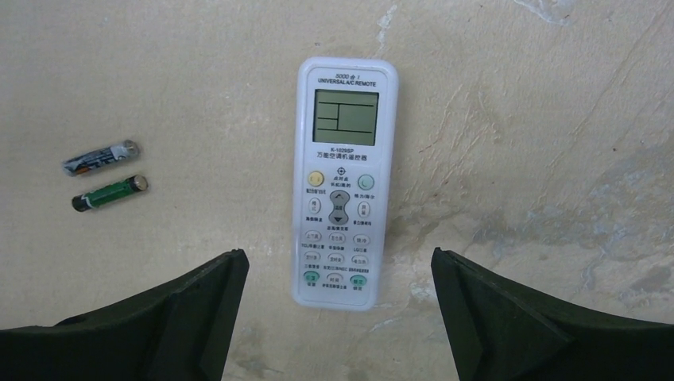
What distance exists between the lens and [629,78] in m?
0.176

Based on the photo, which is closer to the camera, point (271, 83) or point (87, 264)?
point (271, 83)

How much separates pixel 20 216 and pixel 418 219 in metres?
0.244

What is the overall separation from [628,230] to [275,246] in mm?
202

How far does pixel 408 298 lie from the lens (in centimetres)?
20.8

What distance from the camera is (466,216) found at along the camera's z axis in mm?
195

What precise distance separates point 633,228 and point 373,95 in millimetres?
165

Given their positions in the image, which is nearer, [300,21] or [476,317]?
[476,317]

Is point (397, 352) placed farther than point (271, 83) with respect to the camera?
Yes

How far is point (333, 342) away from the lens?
217 millimetres

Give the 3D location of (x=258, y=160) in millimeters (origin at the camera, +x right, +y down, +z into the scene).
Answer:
(-48, -20, 196)

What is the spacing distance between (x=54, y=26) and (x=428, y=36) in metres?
0.204

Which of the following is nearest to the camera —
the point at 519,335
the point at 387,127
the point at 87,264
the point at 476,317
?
the point at 519,335

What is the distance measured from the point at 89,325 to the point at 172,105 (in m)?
0.154

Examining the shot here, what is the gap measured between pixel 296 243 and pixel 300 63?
0.315ft

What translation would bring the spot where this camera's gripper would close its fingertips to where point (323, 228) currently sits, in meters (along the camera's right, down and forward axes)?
(-0.008, -0.009, 0.031)

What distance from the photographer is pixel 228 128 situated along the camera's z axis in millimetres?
193

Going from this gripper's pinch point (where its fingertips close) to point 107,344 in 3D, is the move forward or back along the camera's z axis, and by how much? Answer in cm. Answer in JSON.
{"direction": "back", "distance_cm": 8.6}

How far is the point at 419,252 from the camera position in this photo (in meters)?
0.201

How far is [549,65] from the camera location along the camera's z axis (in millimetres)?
177

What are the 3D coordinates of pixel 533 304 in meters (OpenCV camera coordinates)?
(0.047, 0.027, 0.084)

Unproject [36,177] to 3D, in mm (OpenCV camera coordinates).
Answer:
(-185, -11, 206)

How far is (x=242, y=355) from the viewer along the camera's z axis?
222mm

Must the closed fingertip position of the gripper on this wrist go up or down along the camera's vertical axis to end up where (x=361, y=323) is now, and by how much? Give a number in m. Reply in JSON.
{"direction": "down", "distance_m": 0.053}

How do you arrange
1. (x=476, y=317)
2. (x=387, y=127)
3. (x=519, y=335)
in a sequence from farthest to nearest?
(x=387, y=127) → (x=476, y=317) → (x=519, y=335)

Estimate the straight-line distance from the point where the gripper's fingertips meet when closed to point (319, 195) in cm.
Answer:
3.9

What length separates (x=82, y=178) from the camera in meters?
0.204
